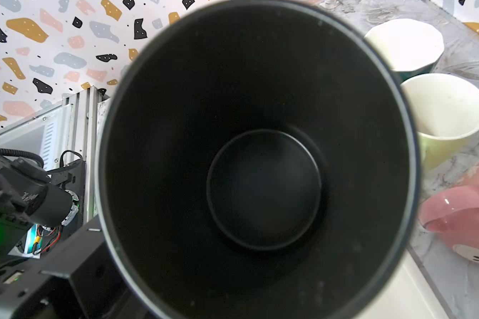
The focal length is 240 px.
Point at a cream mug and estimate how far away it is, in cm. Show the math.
Location: (448, 104)
Edge pixels: (438, 73), (459, 148)
Apparent size = √((459 - 438)² + (148 - 73)²) = 78 px
Physical size ≈ 8.3 cm
Depth = focal length × physical size / apparent size = 240 × 8.3 / 78 = 25.5 cm
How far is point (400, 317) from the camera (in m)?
0.257
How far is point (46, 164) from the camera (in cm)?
51.4
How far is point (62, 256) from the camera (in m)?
0.105
